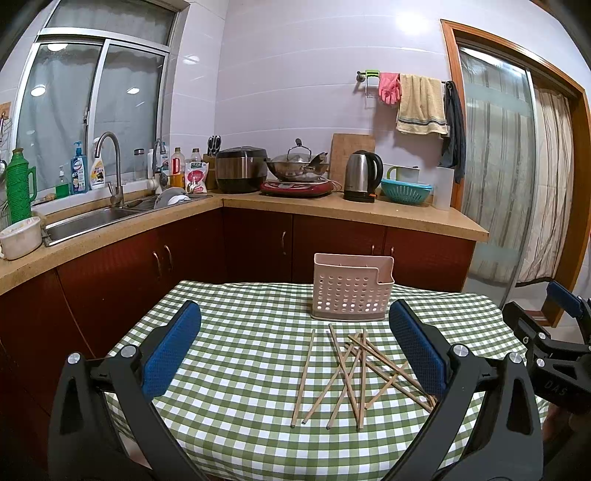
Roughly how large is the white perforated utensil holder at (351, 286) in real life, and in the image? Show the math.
Physical size ≈ 15.7 cm
Edges: (351, 321), (354, 255)
Apparent size = sqrt((354 - 351)^2 + (321 - 255)^2) = 66 px
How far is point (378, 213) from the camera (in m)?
0.776
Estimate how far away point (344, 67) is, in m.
1.107
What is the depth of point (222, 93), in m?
1.466
